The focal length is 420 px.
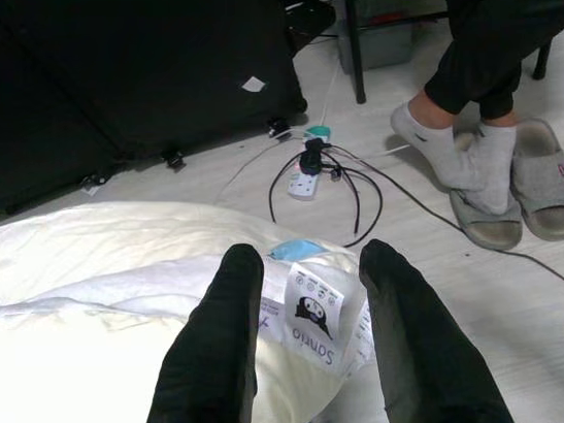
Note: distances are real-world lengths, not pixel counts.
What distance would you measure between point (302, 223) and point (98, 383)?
670mm

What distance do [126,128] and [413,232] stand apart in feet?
2.075

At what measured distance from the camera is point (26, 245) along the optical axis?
0.420 meters

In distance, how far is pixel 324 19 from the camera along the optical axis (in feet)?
3.744

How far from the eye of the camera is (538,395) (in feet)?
2.088

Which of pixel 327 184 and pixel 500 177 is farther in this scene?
pixel 327 184

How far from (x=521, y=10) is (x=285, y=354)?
1.731 ft

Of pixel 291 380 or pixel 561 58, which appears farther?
pixel 561 58

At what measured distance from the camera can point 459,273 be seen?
75.4cm

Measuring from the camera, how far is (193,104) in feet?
2.867

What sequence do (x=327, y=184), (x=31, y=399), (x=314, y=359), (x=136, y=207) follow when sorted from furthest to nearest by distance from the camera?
(x=327, y=184), (x=136, y=207), (x=314, y=359), (x=31, y=399)

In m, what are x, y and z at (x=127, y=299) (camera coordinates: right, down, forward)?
(-0.105, 0.060, 0.289)

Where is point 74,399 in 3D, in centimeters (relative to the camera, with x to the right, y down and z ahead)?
(-11.0, 10.0, 22.6)

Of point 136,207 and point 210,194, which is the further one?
point 210,194

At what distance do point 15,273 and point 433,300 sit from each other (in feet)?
1.402

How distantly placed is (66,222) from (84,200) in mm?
664

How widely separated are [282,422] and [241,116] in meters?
0.762

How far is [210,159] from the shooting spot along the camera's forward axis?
3.336 ft

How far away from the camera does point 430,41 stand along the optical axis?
3.409 ft

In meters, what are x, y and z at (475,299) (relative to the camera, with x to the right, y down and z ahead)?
(0.331, 0.150, 0.726)

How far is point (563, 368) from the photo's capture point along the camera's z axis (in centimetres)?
64.7

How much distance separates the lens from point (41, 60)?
28.99 inches

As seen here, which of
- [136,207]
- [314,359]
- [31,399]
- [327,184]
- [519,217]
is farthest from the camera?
[327,184]
